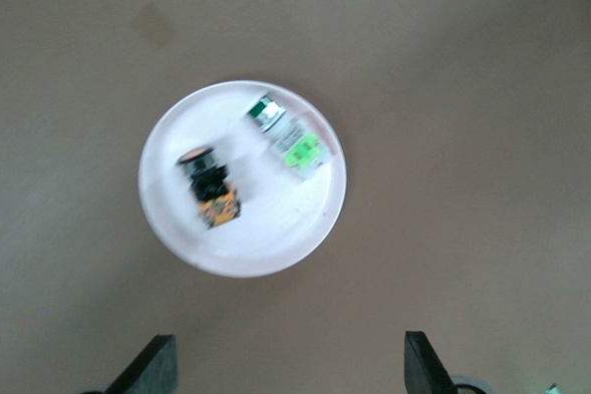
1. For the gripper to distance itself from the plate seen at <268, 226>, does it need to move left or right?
Right
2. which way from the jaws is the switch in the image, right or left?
Left
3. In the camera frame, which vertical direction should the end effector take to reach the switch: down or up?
Up
